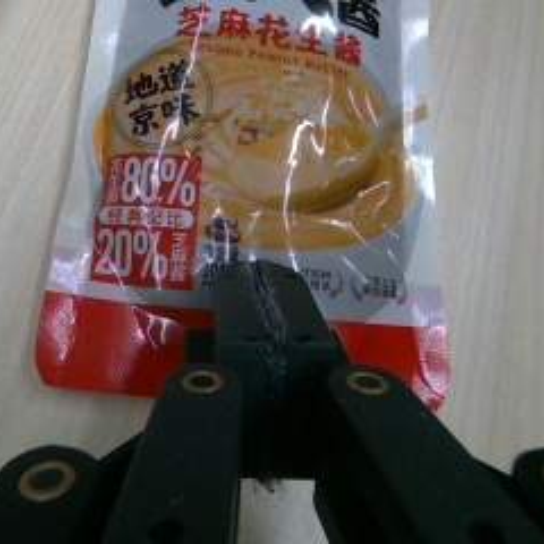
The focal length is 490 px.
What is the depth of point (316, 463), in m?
0.08
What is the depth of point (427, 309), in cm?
11.8
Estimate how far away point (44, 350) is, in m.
0.11
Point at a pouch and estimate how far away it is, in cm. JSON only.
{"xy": [252, 171], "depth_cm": 11.1}
